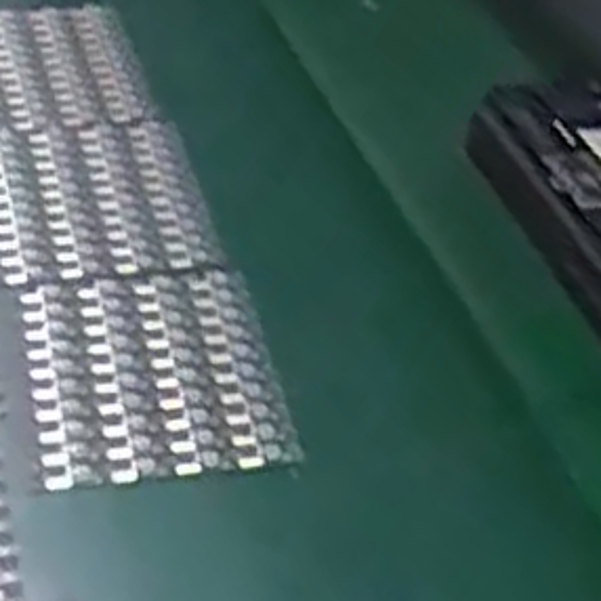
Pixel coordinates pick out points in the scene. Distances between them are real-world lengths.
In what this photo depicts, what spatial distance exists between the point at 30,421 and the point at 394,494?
117 millimetres

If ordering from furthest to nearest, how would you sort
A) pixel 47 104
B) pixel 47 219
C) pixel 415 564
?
1. pixel 47 104
2. pixel 47 219
3. pixel 415 564

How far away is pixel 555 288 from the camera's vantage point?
0.542 metres

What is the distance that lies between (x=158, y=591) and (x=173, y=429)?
0.192 ft

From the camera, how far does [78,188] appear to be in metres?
0.563

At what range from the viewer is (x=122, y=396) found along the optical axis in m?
0.471

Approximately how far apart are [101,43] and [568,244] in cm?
23.0

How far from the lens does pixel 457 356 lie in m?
0.523

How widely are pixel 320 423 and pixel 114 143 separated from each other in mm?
167

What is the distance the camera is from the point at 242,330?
0.497m

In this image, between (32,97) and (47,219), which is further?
(32,97)

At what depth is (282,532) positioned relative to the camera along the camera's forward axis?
44.1 cm

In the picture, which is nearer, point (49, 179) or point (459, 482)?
point (459, 482)

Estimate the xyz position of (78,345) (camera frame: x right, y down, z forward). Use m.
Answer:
(-0.074, 0.015, 0.488)

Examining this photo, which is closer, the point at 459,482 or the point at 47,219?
the point at 459,482

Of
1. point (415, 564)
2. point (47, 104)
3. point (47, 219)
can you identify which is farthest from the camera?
point (47, 104)

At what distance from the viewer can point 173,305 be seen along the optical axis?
1.667ft

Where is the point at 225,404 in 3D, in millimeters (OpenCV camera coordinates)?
(-24, 34, 471)

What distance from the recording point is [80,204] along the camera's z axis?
0.554m

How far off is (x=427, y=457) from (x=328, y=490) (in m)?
0.040

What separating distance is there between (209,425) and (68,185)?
14.3 centimetres

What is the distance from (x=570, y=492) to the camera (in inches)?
18.23

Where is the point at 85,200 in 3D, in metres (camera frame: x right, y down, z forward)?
(-0.082, -0.038, 0.556)
